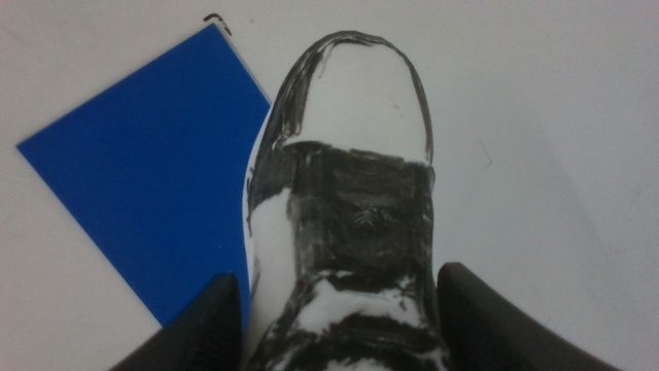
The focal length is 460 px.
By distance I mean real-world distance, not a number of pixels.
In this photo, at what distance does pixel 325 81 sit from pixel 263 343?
61 millimetres

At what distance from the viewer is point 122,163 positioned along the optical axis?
0.205 meters

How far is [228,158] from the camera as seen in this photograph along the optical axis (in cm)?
21.5

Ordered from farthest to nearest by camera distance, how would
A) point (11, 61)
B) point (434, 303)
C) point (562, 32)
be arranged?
point (562, 32)
point (11, 61)
point (434, 303)

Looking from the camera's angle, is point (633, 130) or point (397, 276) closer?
point (397, 276)

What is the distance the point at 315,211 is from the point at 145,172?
5.22 inches

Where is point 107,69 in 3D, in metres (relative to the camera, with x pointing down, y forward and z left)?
(-0.051, 0.201, 0.097)

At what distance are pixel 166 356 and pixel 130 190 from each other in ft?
0.482

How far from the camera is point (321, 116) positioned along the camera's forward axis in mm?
110

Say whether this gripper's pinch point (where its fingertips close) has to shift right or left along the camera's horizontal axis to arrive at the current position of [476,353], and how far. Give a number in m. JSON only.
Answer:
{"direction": "right", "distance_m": 0.025}

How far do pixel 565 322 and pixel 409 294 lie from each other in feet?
0.687

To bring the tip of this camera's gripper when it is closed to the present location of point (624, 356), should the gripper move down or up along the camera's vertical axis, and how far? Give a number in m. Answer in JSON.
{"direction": "down", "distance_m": 0.073}

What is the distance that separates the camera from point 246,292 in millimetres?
221

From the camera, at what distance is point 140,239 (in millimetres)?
209

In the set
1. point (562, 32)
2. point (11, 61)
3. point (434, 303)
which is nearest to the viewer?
point (434, 303)

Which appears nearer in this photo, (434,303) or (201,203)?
(434,303)

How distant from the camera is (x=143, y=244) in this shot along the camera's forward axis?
20.9cm

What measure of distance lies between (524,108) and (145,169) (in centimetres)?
19.3

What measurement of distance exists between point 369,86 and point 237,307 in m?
0.061

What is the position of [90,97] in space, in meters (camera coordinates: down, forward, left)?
(-0.039, 0.201, 0.105)

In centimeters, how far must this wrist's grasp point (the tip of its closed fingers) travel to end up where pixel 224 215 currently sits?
11.3

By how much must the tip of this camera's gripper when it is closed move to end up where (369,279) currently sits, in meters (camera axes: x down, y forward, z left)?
(-0.009, -0.018, -0.004)

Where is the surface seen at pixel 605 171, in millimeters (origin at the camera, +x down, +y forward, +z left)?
(-9, 266, -154)

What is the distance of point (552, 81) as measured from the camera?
0.829 ft

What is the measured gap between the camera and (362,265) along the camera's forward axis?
0.334ft

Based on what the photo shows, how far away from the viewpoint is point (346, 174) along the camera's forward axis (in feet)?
0.351

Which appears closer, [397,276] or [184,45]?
[397,276]
